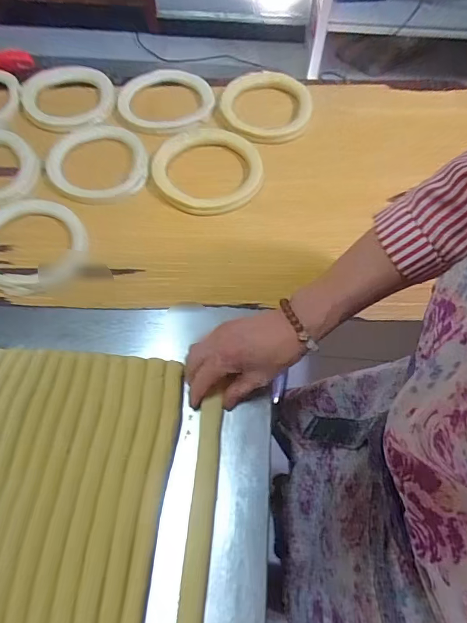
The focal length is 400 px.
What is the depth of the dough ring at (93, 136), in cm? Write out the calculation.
Edge pixels: (45, 162), (149, 162)
Actual size ≈ 14.9 cm
Size in pixels = 149 − 45 = 104 px
Distance = focal length × actual size / size in pixels = 400 × 14.9 / 104 = 57.3 cm
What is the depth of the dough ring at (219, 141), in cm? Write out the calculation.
Edge pixels: (150, 171), (263, 171)
Actual size ≈ 16.3 cm
Size in pixels = 263 − 150 = 113 px
Distance = focal length × actual size / size in pixels = 400 × 16.3 / 113 = 57.7 cm
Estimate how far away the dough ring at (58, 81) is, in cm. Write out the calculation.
Edge pixels: (20, 99), (115, 99)
Actual size ≈ 15.0 cm
Size in pixels = 115 − 20 = 95 px
Distance = focal length × actual size / size in pixels = 400 × 15.0 / 95 = 63.2 cm
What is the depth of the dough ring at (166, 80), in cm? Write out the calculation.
Edge pixels: (116, 101), (215, 101)
Actual size ≈ 15.9 cm
Size in pixels = 215 − 116 = 99 px
Distance = focal length × actual size / size in pixels = 400 × 15.9 / 99 = 64.2 cm
